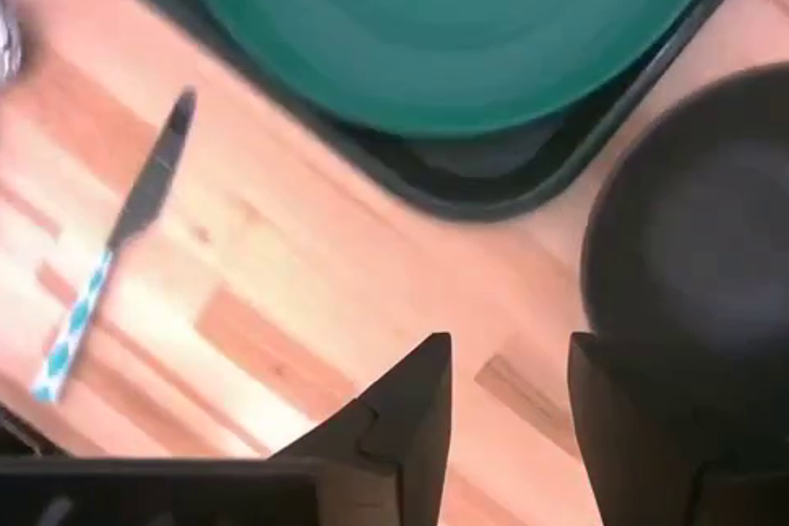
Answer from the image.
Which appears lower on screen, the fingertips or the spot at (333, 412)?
The spot at (333, 412).
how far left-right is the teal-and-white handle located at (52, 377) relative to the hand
27.3 centimetres to the left.
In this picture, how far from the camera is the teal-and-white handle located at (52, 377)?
33.7 centimetres.
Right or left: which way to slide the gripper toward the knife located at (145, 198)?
Left.
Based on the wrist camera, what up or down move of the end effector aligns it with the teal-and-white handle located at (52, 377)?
13.3 centimetres down.
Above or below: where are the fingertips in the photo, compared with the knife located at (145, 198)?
Below.
